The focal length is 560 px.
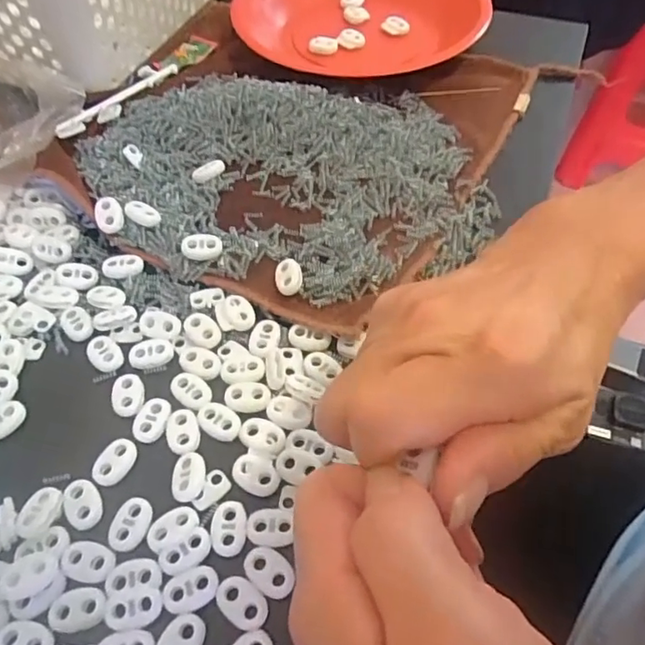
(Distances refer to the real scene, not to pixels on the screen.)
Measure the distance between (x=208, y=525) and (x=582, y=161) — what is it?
1432 mm

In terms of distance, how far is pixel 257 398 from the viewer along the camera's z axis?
27.6 cm

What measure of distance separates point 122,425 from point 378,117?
0.259m

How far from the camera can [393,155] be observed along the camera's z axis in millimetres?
371

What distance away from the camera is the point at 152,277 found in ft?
1.073

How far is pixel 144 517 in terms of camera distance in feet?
0.807

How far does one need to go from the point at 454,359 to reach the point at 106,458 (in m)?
0.176

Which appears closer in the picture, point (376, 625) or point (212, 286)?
point (376, 625)

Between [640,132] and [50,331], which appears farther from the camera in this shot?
[640,132]

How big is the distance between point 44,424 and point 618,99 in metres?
1.406

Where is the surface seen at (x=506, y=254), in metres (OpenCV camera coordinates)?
(0.071, -0.026, 0.217)

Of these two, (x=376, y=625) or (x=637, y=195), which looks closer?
(x=376, y=625)

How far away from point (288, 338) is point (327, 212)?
93 millimetres

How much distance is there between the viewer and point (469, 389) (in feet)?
0.524

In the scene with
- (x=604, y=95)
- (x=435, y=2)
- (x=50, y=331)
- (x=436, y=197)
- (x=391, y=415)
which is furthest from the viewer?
(x=604, y=95)

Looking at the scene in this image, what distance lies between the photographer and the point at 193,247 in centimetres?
31.9

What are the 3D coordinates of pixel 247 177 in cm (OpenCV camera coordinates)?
(-5.0, -9.6, 37.3)

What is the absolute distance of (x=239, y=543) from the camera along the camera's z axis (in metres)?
0.238

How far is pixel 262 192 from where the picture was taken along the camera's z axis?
361 millimetres

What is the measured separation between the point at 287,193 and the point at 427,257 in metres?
0.102

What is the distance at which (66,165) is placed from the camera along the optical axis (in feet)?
1.192

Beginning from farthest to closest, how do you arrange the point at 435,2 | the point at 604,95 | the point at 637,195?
1. the point at 604,95
2. the point at 435,2
3. the point at 637,195

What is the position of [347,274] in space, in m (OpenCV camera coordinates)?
(0.014, -0.027, 0.312)
